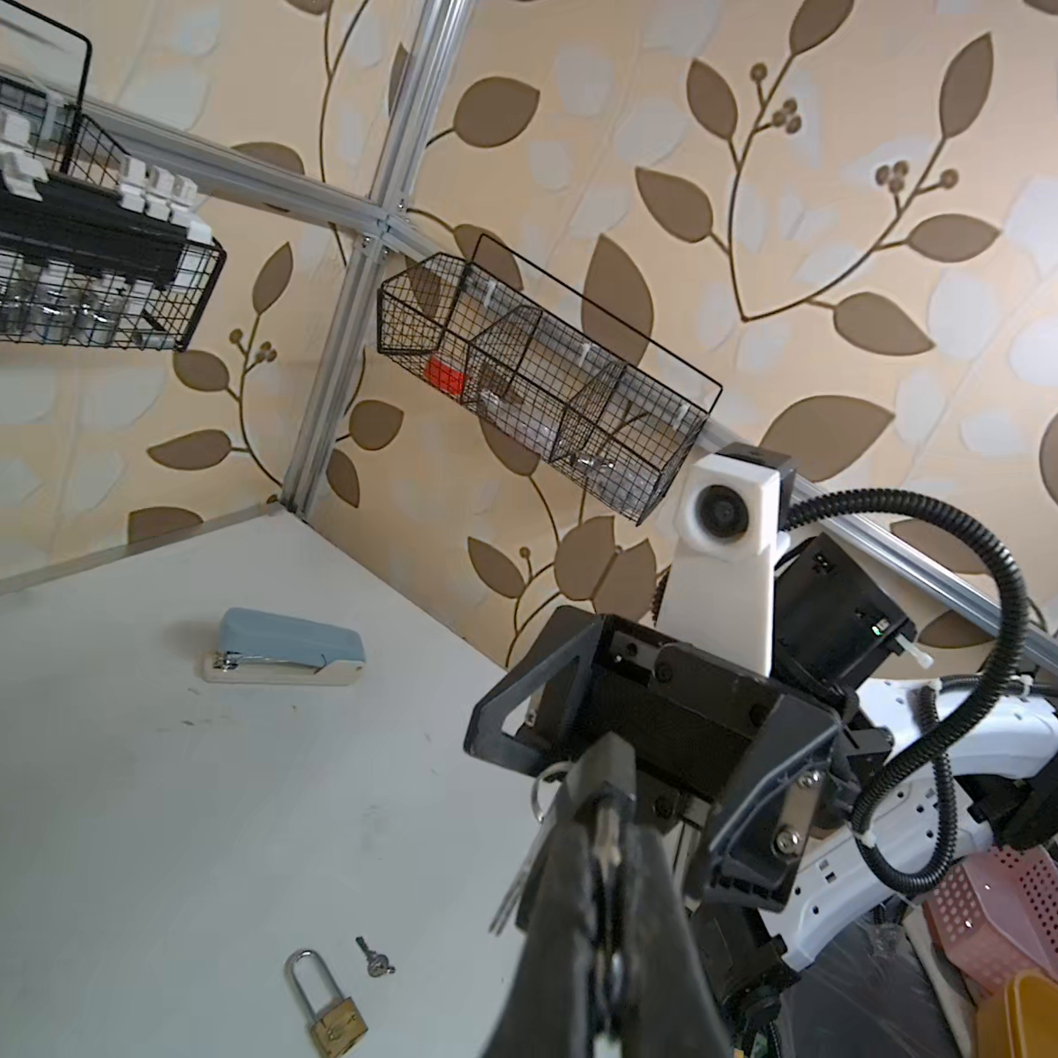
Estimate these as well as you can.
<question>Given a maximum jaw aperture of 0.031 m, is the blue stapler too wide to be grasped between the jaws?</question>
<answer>yep</answer>
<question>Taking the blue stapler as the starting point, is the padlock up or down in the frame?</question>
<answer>down</answer>
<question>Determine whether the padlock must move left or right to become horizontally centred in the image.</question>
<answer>right</answer>
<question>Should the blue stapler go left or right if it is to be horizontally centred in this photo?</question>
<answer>right</answer>
